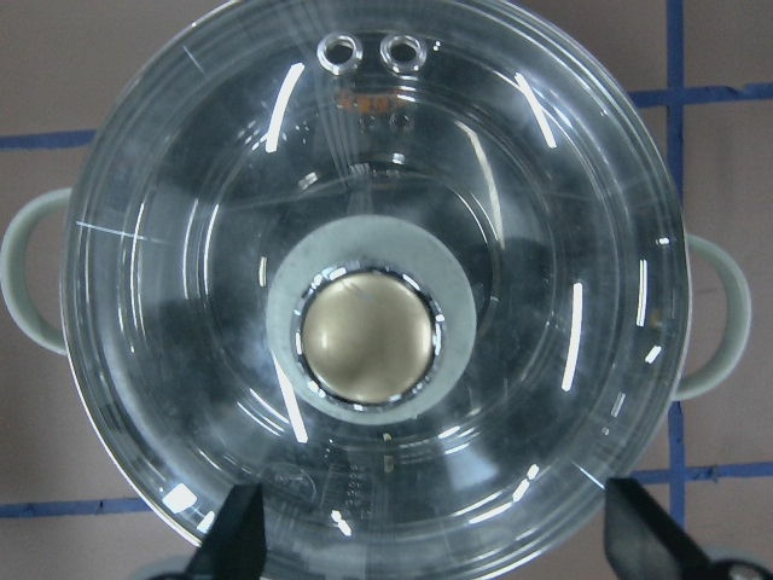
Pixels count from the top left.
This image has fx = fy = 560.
The knob is positioned to the gripper's left.
